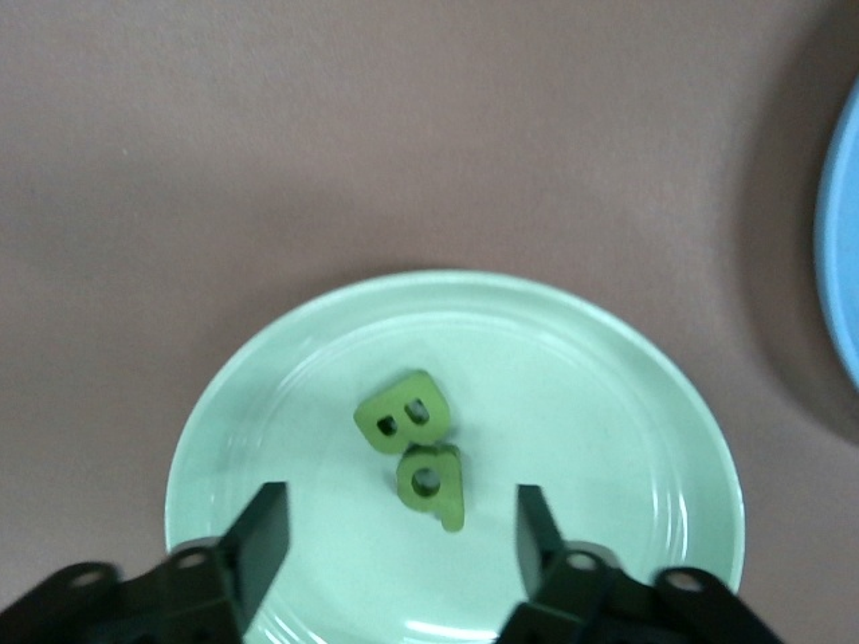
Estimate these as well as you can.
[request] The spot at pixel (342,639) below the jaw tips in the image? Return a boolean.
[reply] True.
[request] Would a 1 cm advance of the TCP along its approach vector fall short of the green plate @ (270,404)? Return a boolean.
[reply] True
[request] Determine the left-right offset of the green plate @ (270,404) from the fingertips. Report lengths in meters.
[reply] Left: 0.049 m.
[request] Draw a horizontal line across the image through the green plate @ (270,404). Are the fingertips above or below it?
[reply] Below.
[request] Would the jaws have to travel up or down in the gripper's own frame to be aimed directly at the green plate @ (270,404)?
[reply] Up.
